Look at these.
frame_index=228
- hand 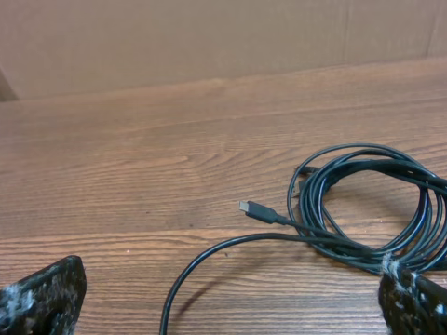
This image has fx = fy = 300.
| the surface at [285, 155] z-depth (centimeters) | 36.4 |
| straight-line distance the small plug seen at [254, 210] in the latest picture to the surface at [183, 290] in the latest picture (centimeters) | 9.0 |
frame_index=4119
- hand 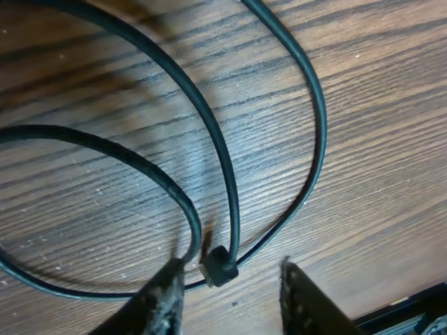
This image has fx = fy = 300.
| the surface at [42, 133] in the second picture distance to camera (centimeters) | 8.3 |
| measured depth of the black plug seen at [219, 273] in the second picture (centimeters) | 13.7 |
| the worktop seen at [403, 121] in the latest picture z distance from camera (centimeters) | 12.3 |
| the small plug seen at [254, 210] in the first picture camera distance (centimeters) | 22.5 |
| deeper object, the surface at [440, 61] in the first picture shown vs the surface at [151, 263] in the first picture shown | surface at [440, 61] in the first picture shown |
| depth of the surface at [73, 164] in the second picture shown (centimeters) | 9.5 |
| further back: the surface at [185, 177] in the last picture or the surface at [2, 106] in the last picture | surface at [185, 177] in the last picture |
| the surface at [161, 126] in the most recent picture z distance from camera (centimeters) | 9.4 |
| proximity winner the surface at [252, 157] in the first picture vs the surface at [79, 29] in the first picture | surface at [252, 157] in the first picture |
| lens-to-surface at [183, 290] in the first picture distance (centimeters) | 24.5 |
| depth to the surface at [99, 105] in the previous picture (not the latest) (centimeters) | 57.0 |
